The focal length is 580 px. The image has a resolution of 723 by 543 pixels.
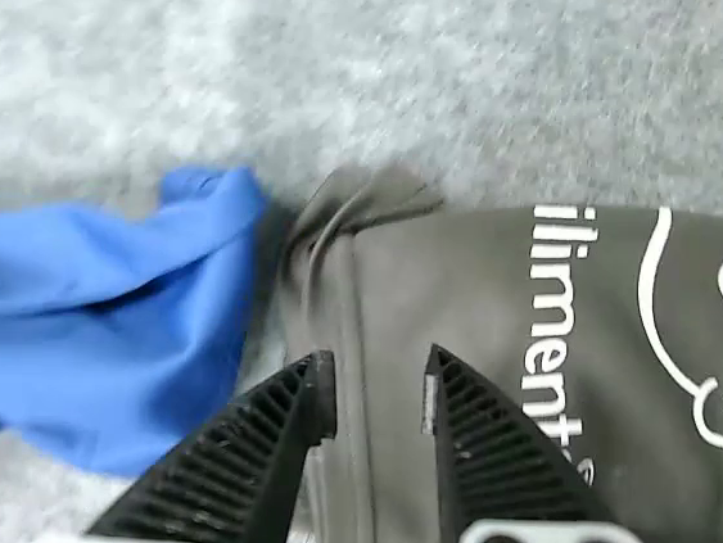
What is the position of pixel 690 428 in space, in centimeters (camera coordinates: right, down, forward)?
(10.0, 4.8, 18.0)

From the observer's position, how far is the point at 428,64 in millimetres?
167

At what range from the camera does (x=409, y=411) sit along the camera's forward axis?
0.186 metres

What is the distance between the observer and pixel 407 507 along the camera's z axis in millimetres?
193

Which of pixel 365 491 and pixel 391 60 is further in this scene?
pixel 365 491

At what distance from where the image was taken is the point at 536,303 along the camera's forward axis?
0.176 metres

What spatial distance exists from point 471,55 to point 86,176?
119 millimetres

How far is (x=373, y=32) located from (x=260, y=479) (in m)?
0.126

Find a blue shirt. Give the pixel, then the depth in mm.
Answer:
(89,344), 150 mm

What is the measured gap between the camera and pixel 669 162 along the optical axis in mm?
173

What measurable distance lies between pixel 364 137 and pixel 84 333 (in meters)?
0.094

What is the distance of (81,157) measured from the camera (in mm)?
175

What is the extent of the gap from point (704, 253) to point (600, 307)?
0.034m

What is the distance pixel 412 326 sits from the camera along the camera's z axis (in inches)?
7.08

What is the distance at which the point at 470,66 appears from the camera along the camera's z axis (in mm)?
167

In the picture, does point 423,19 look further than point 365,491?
No

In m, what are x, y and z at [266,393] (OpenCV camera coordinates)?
(-0.018, 0.024, 0.113)

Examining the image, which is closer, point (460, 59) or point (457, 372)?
point (457, 372)
